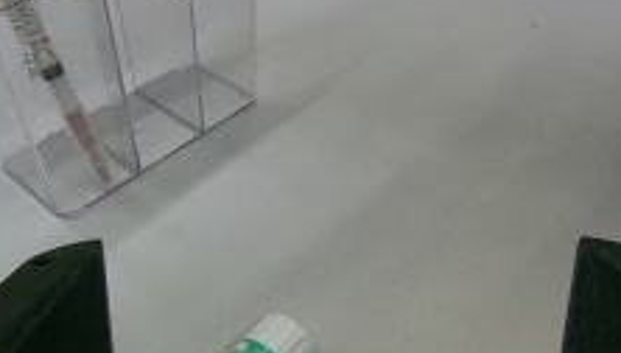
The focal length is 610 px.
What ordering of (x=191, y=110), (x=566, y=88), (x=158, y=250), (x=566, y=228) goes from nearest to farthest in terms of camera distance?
(x=158, y=250), (x=566, y=228), (x=191, y=110), (x=566, y=88)

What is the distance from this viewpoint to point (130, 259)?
10.02 inches

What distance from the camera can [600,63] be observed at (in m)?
0.387

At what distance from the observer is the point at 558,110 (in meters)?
0.347

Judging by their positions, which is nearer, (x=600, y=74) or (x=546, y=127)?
(x=546, y=127)

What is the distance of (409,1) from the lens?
0.435 metres

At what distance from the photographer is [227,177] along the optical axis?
0.966ft

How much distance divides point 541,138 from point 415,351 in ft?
0.510

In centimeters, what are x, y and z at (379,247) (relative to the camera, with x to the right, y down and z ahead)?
(3.0, 3.1, 26.5)

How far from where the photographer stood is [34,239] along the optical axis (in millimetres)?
260

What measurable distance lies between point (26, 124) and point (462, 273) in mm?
187

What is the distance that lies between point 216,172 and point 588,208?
0.178m

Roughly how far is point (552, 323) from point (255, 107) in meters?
0.186

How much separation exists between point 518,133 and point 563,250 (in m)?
0.082

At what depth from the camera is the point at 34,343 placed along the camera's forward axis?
0.232 feet

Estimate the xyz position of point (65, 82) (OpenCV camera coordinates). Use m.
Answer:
(-0.095, -0.036, 0.235)

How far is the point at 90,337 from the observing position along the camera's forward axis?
8.6cm

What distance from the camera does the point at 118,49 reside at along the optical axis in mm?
246

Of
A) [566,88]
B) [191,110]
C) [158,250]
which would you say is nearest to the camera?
[158,250]

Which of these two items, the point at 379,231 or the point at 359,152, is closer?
the point at 379,231

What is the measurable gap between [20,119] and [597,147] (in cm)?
27.7

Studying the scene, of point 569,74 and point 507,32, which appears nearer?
point 569,74

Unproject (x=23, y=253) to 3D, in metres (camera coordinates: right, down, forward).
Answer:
(-0.123, 0.033, 0.254)
